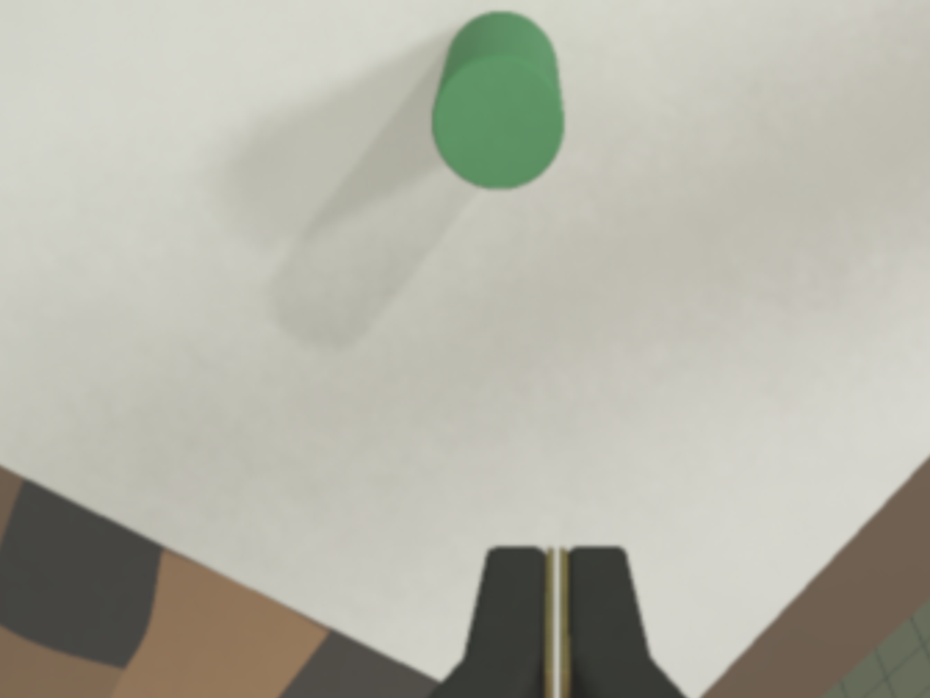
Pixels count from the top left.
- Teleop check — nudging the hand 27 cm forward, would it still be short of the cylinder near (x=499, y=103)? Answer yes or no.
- No.
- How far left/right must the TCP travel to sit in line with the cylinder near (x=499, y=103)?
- 1.2 cm left.
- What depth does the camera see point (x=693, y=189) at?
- 30.9 cm.
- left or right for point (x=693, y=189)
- Right.
